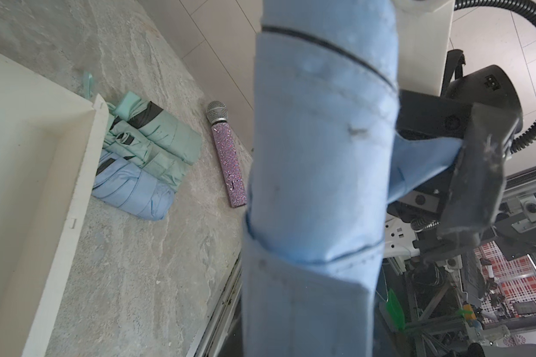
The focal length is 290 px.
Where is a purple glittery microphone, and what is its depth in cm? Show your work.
Location: (217, 113)
Endpoints: (214, 101), (238, 206)
Span in pixels = √((238 - 214)² + (206 - 101)²) = 108 px
True span ≈ 23.1 cm
Distance from the camera = focal length · true span / span in pixels = 290 · 23.1 / 108 = 62.0 cm
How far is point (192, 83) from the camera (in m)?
0.685
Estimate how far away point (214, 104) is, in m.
0.668
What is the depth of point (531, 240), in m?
0.706
